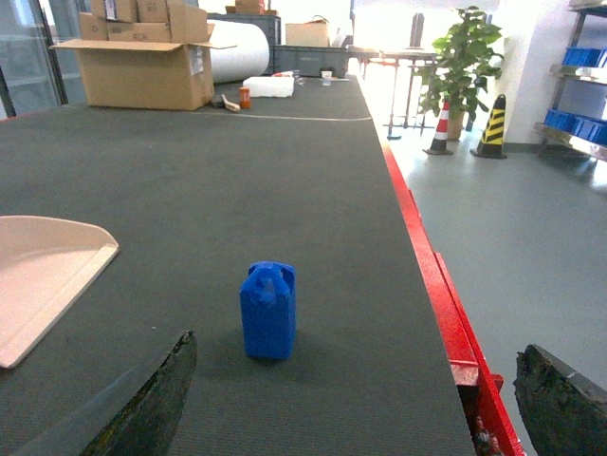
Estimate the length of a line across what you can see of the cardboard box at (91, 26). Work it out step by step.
Actual size ~ 9.3 cm
Opposite edges: (80, 26), (106, 26)
Size in pixels = 106 - 80 = 26 px
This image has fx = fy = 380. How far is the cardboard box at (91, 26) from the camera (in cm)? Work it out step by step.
Distance = focal length * actual size / size in pixels = 380 * 9.3 / 26 = 135.9 cm
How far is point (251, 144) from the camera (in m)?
1.095
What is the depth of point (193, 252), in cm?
55.9
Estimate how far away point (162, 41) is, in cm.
143.0
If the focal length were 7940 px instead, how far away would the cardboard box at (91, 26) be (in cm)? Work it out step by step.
Distance = focal length * actual size / size in pixels = 7940 * 9.3 / 26 = 2840.1 cm
